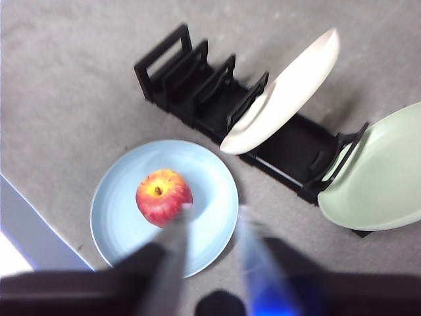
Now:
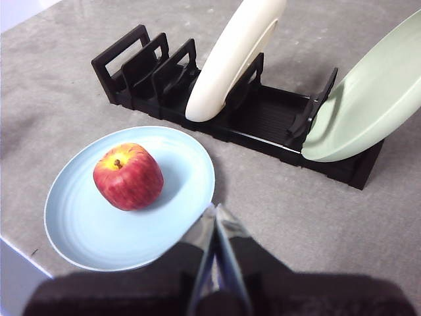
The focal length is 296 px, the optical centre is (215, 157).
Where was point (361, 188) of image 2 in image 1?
[362, 236]
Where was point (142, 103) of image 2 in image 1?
[178, 111]
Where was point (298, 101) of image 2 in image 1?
[324, 135]
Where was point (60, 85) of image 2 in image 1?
[96, 67]
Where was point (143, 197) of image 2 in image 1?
hidden
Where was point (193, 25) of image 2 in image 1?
[232, 12]
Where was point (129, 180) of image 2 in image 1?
[167, 210]
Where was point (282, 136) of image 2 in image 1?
[303, 172]
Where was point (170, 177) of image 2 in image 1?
[197, 194]
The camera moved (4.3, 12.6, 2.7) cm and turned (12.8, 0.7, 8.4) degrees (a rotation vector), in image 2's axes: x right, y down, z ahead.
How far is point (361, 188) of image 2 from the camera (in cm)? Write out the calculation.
Match in image 1: (362, 236)
Lens distortion: small
Without the rotation = (362, 236) rotated by (-12.8, -0.7, -8.4) degrees = (385, 287)
Disparity in y = 287 - 188 = 99 px
Pixels from centre = 287 - 157 = 130 px
Depth = (focal length * move down - pixels from centre * move ahead) / disparity = (296 * 12.6 - 130 * 2.7) / 99 = (3729.6 - 351) / 99 = 3378.6 / 99 = 34.1 cm
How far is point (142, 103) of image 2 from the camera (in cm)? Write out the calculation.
Match in image 1: (178, 111)
Lens distortion: small
Without the rotation = (178, 111) rotated by (-12.8, -0.7, -8.4) degrees = (173, 183)
Disparity in y = 183 - 103 = 80 px
Pixels from centre = 183 - 157 = 26 px
Depth = (focal length * move down - pixels from centre * move ahead) / disparity = (296 * 12.6 - 26 * 2.7) / 80 = (3729.6 - 70.2) / 80 = 3659.4 / 80 = 45.7 cm
